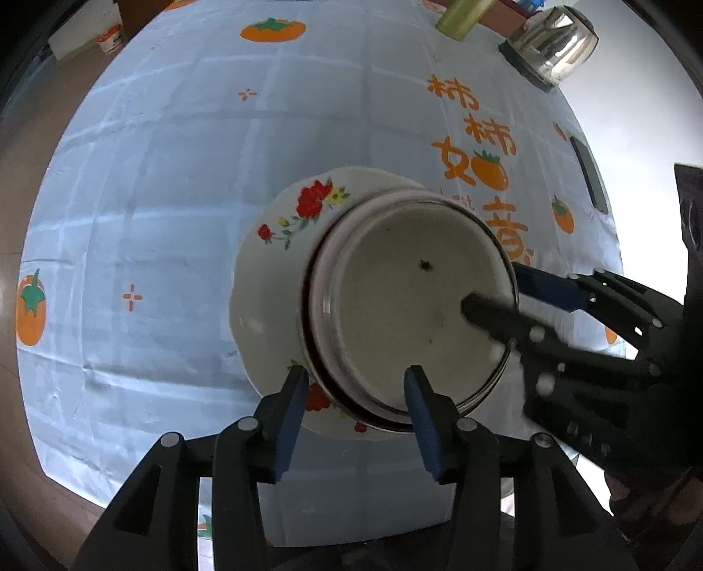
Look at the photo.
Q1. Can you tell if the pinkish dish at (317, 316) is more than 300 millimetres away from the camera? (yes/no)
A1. No

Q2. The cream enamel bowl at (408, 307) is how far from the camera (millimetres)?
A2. The depth is 160 millimetres.

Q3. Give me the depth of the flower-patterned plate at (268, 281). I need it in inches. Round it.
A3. About 6 inches from the camera.

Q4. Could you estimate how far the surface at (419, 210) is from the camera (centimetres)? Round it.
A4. Approximately 13 centimetres.

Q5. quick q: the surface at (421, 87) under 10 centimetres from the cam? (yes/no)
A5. No

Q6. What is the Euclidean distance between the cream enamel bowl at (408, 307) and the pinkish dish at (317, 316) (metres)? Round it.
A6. Just about 0.07 metres.

